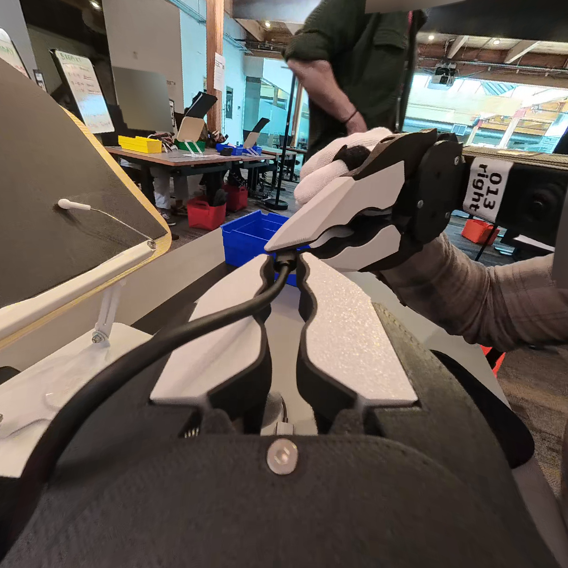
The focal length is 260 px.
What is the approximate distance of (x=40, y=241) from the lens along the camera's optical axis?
23.4 centimetres

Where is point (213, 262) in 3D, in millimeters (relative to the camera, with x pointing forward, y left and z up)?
(670, 186, 57)

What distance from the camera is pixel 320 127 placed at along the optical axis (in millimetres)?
1073

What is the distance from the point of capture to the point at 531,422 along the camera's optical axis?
4.363 feet

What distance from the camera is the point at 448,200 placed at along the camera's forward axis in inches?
7.57

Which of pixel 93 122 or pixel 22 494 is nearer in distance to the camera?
pixel 22 494

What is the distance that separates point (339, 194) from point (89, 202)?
0.298 metres

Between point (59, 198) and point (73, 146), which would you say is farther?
point (73, 146)

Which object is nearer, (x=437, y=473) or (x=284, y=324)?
(x=437, y=473)

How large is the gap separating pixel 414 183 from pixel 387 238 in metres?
0.039

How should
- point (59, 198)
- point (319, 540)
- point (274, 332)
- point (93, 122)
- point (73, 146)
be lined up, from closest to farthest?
point (319, 540), point (59, 198), point (73, 146), point (274, 332), point (93, 122)

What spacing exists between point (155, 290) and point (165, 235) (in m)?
0.209

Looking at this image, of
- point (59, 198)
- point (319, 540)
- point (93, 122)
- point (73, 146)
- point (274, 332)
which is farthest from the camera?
point (93, 122)

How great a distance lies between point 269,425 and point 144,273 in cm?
44.2

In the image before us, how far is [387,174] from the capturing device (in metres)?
0.155

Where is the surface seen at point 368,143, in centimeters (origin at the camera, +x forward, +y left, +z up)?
(19.3, -6.5, 10.8)

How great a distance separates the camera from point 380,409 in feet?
0.202

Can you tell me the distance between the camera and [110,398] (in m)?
0.063

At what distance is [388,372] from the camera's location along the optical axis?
0.069 metres

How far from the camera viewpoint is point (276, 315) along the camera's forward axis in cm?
51.7

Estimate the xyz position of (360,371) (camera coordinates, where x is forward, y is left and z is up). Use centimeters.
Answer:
(7.0, -2.1, -2.4)

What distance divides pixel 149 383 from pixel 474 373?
0.556 m

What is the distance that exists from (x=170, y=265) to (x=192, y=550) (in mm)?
649
